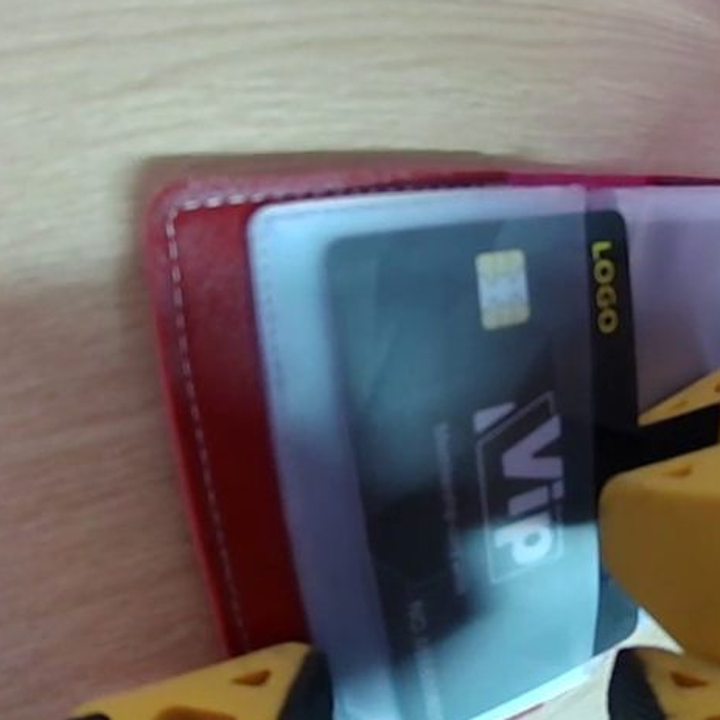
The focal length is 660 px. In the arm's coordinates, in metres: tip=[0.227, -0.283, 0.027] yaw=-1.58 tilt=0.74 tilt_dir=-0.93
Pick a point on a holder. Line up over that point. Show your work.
Holder: at (196, 381)
Where the gripper would land: (430, 645)
Error right in the picture ≈ -0.034 m
Error up in the picture ≈ 0.045 m
Picture right, in the arm's axes = (cos(yaw), sin(yaw)) = (cos(-1.58), sin(-1.58)) = (-0.009, -1.000)
Picture up, in the arm's axes = (-sin(yaw), cos(yaw)) = (1.000, -0.009)
Move = error right × picture right + error up × picture up = -0.034 × (-0.009, -1.000) + 0.045 × (1.000, -0.009) = (0.045, 0.034) m
Goal = tip + move = (0.227, -0.283) + (0.045, 0.034) = (0.272, -0.249) m
Distance to move = √(0.045² + 0.034²) = 0.056 m
Lined up to begin with (within 0.02 m)? 0.056 ≥ 0.02, so no
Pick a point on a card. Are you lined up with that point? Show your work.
Card: at (453, 490)
Where the gripper would land: (430, 645)
Error right in the picture ≈ 0.004 m
Error up in the picture ≈ 0.027 m
Picture right, in the arm's axes = (cos(yaw), sin(yaw)) = (cos(-1.58), sin(-1.58)) = (-0.009, -1.000)
Picture up, in the arm's axes = (-sin(yaw), cos(yaw)) = (1.000, -0.009)
Move = error right × picture right + error up × picture up = 0.004 × (-0.009, -1.000) + 0.027 × (1.000, -0.009) = (0.027, -0.004) m
Goal = tip + move = (0.227, -0.283) + (0.027, -0.004) = (0.254, -0.287) m
Distance to move = √(0.027² + (-0.004)²) = 0.027 m
Lined up (within 0.02 m)? 0.027 ≥ 0.02, so no
